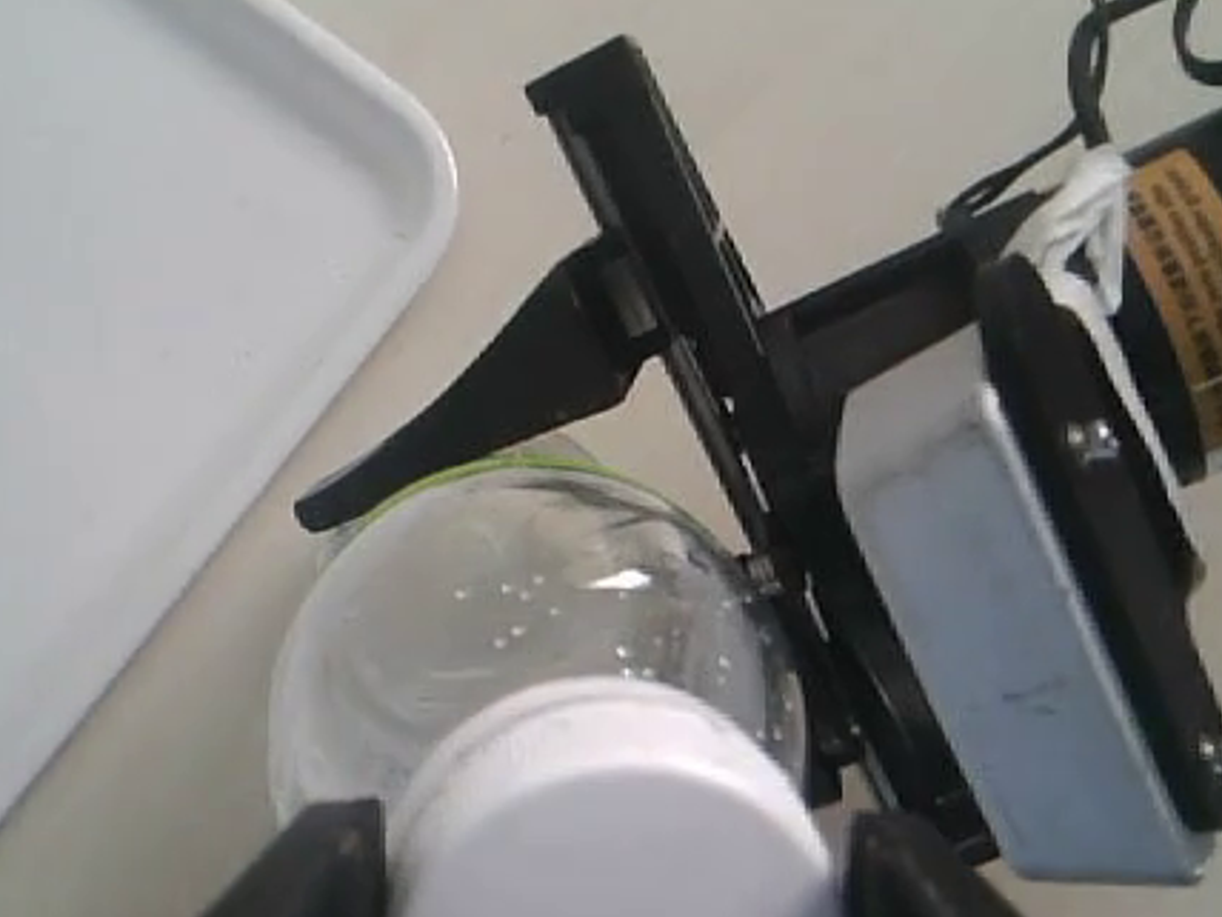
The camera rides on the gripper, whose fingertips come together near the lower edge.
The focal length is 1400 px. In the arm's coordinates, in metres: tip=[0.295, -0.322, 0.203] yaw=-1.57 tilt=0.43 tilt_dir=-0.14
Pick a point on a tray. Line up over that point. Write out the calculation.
Tray: at (69, 218)
Spot straight below the gripper: (560, 729)
Offset right in the image ≈ -0.123 m
Offset up in the image ≈ 0.128 m
Image right, in the arm's axes = (cos(yaw), sin(yaw)) = (cos(-1.57), sin(-1.57)) = (0.001, -1.000)
Image up, in the arm's axes = (-sin(yaw), cos(yaw)) = (1.000, 0.001)
Move = offset right × image right + offset up × image up = -0.123 × (0.001, -1.000) + 0.128 × (1.000, 0.001) = (0.128, 0.123) m
Target = tip + move = (0.295, -0.322) + (0.128, 0.123) = (0.423, -0.199) m
Length of the move = √(0.128² + 0.123²) = 0.178 m
Lined up already (within 0.02 m)? 0.178 ≥ 0.02, so no
